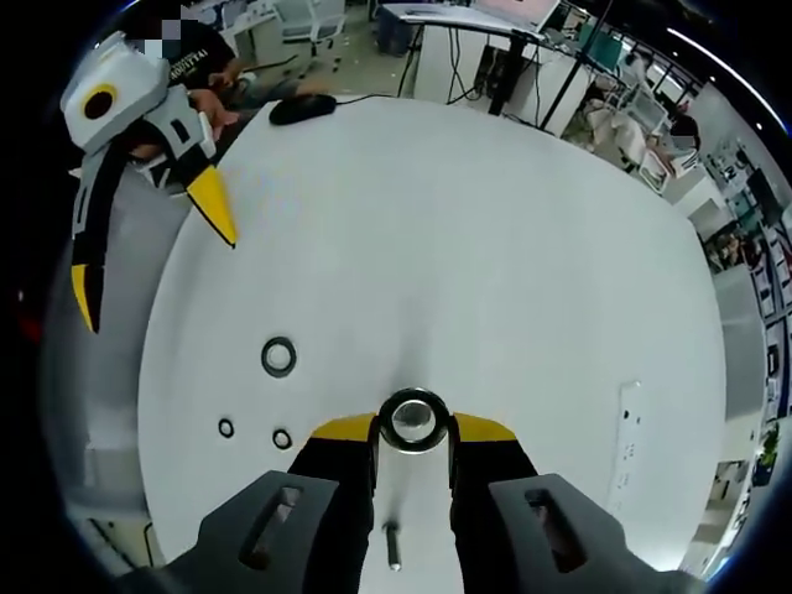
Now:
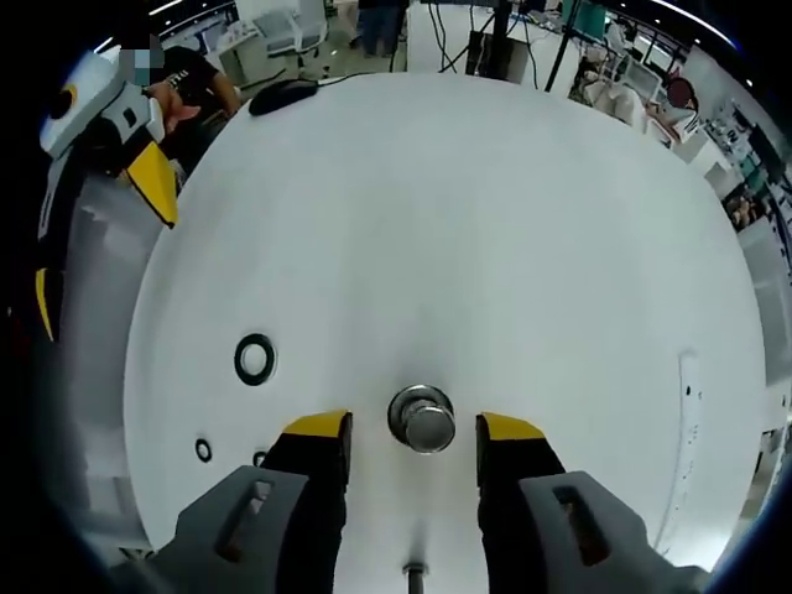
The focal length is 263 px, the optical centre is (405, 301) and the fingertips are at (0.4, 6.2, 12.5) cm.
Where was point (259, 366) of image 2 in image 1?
[283, 363]
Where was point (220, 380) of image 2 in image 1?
[246, 372]
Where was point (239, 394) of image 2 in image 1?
[263, 384]
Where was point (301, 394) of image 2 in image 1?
[318, 389]
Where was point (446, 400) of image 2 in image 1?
[432, 401]
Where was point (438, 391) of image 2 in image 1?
[426, 394]
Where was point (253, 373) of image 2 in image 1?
[277, 367]
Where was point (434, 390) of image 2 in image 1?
[423, 393]
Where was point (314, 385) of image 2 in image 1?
[329, 382]
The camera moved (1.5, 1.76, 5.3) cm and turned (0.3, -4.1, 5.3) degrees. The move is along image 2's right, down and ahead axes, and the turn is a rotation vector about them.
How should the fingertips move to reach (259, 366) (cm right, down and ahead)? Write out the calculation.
In image 1: (283, 363)
Lens distortion: too large to triangulate
Depth by eye ≈ 15.0 cm
Right of the camera ≈ -9.6 cm
Down from the camera ≈ 4.3 cm
From the fingertips = (right, down, depth) − fingertips = (-9.6, 4.3, 15.0) − (0.4, 6.2, 12.5) = (-10.0, -1.9, 2.5) cm
Between the fingers? no
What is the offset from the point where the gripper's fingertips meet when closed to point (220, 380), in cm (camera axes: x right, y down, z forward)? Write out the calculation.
In image 1: (246, 372)
Lens distortion: too large to triangulate
Depth by eye ≈ 14.7 cm
Right of the camera ≈ -13.2 cm
Down from the camera ≈ 5.6 cm
From the fingertips = (right, down, depth) − fingertips = (-13.2, 5.6, 14.7) − (0.4, 6.2, 12.5) = (-13.6, -0.6, 2.2) cm
Between the fingers? no
